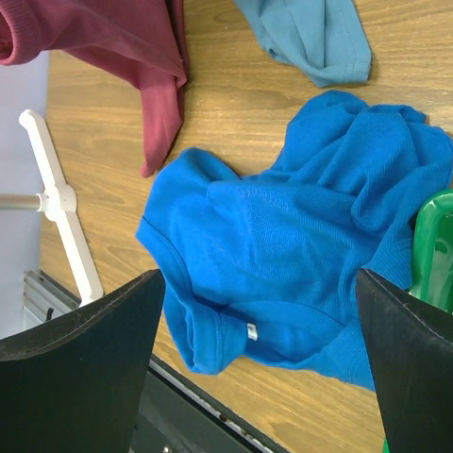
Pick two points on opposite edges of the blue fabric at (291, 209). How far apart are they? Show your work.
Real size ~ 23.6 cm
Edge pixels: (236, 357), (335, 92)
Size in the image = sqrt((335 - 236)**2 + (357 - 92)**2) = 283 px
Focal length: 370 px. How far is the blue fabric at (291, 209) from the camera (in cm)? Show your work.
Depth = focal length * real size / size in the image = 370 * 23.6 / 283 = 30.9 cm
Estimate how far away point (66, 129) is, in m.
0.590
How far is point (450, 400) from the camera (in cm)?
6.9
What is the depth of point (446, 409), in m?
0.071
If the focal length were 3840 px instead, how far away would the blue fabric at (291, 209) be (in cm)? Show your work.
Depth = focal length * real size / size in the image = 3840 * 23.6 / 283 = 320.2 cm
